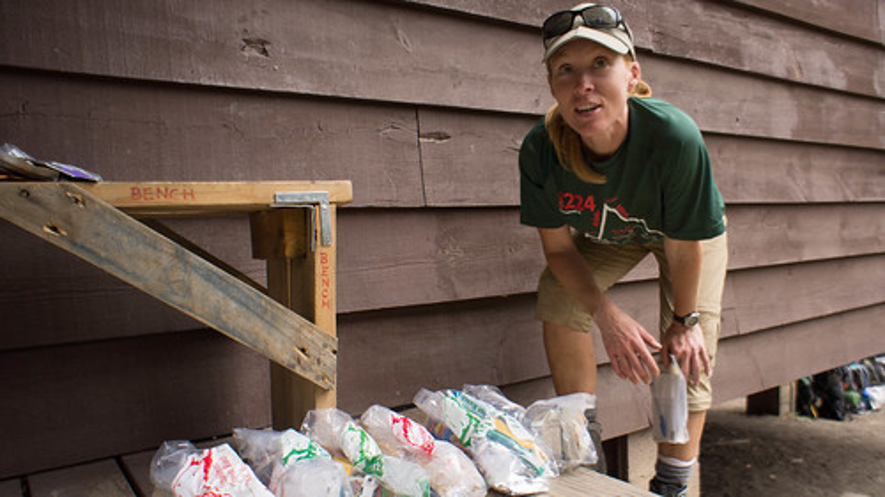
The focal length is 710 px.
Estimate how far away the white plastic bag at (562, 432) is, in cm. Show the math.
Opposite edges: (562, 396), (562, 470)
Real size: about 15.6 cm
Size in the image = 470 - 396 = 74 px
Depth = focal length * real size / size in the image = 710 * 15.6 / 74 = 149.7 cm
